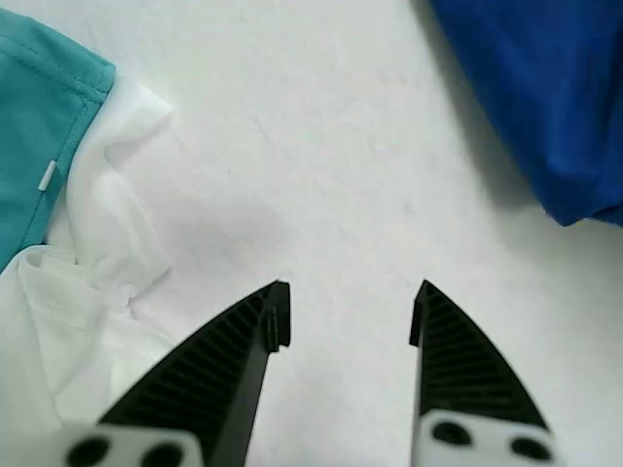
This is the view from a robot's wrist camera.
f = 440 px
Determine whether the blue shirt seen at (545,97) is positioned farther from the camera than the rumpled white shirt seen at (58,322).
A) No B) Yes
A) No

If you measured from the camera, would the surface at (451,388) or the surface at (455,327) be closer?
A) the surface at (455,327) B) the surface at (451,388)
B) the surface at (451,388)

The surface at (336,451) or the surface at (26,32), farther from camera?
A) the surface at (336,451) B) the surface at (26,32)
A) the surface at (336,451)

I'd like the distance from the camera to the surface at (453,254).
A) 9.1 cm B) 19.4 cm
B) 19.4 cm

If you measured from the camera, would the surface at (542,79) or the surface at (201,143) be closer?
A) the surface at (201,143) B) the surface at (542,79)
B) the surface at (542,79)

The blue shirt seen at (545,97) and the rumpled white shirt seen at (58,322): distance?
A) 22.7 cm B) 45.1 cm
A) 22.7 cm

